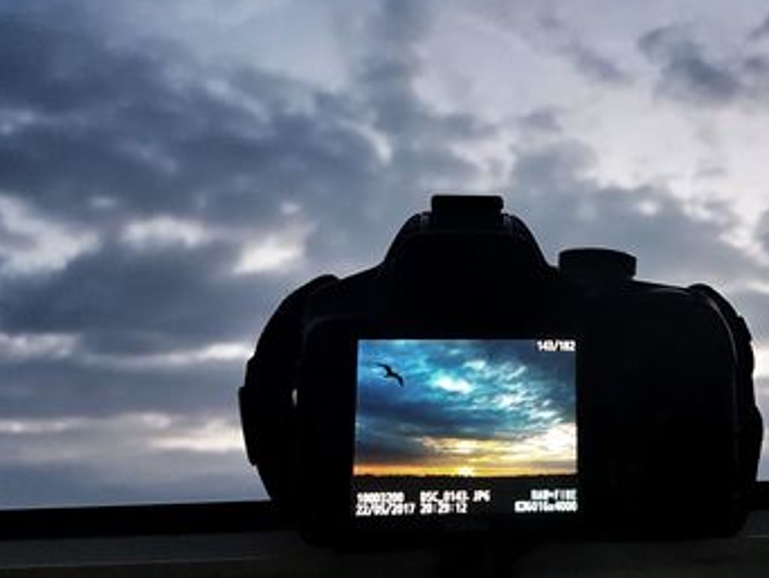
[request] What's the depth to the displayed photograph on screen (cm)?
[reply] 33.1 cm
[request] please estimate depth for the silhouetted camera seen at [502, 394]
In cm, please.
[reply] 32.9 cm
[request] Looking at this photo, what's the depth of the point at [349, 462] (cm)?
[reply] 31.9 cm
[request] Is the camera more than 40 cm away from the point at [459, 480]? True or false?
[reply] false
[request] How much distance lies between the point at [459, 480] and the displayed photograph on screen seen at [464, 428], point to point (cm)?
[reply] 1.5 cm
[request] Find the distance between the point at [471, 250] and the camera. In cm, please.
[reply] 33.7 cm
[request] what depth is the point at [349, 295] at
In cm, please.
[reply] 34.0 cm
